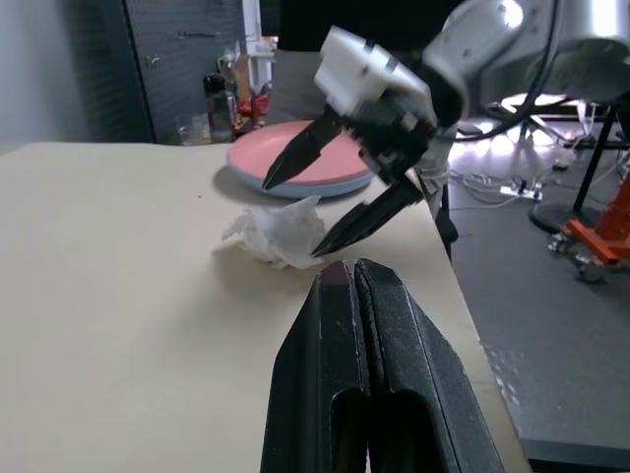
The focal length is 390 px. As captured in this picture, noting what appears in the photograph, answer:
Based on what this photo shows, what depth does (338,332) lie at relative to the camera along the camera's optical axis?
0.219ft

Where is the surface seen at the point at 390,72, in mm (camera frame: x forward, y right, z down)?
(223, 44, -96)

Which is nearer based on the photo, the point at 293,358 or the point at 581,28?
the point at 293,358

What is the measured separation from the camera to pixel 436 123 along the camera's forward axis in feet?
0.881

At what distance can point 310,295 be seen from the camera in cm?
8.0

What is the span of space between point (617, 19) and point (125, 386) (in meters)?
0.361

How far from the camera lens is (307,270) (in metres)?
0.303

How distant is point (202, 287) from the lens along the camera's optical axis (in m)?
0.288

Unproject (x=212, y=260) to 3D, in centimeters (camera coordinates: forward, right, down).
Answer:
(31.9, -8.4, 1.8)

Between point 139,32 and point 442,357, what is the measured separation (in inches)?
45.22

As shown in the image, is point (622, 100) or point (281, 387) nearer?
point (281, 387)

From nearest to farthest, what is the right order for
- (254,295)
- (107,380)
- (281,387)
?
(281,387) < (107,380) < (254,295)

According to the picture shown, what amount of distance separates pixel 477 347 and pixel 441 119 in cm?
15.4

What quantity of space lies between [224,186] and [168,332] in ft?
0.775

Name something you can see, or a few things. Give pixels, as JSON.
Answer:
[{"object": "blue plate", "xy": [294, 187]}]

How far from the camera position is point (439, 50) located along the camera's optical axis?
0.842ft

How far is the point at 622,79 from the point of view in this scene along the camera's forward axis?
0.856ft

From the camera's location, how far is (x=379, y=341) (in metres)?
0.065
